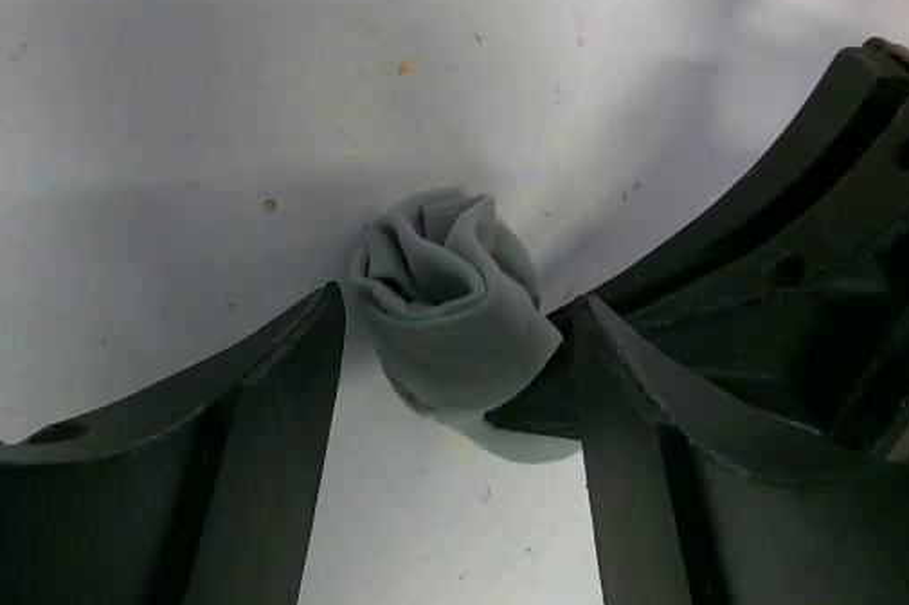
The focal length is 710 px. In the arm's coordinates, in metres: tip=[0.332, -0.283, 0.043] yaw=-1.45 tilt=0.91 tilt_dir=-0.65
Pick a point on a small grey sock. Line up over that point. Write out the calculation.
Small grey sock: pixel (441, 274)
Where the gripper would land: (425, 293)
Error right in the image ≈ 0.005 m
Error up in the image ≈ 0.003 m
Image right, in the arm's axes = (cos(yaw), sin(yaw)) = (cos(-1.45), sin(-1.45)) = (0.121, -0.993)
Image up, in the arm's axes = (-sin(yaw), cos(yaw)) = (0.993, 0.121)
Move = error right × image right + error up × image up = 0.005 × (0.121, -0.993) + 0.003 × (0.993, 0.121) = (0.004, -0.005) m
Goal = tip + move = (0.332, -0.283) + (0.004, -0.005) = (0.336, -0.288) m
Distance to move = √(0.004² + (-0.005)²) = 0.006 m
Lined up to begin with (within 0.02 m)? 0.006 < 0.02, so yes
